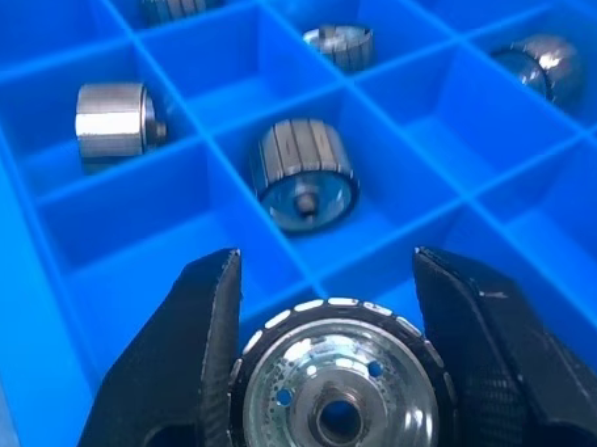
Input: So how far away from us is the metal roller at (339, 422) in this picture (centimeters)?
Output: approximately 7.9 cm
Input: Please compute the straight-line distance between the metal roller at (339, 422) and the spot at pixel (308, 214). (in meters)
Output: approximately 0.089 m
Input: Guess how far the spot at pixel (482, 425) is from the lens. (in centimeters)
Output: approximately 6.9 cm
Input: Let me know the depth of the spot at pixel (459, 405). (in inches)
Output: approximately 3.0 in
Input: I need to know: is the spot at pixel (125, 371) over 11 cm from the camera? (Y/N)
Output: N
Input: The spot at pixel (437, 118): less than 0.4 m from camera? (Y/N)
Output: Y
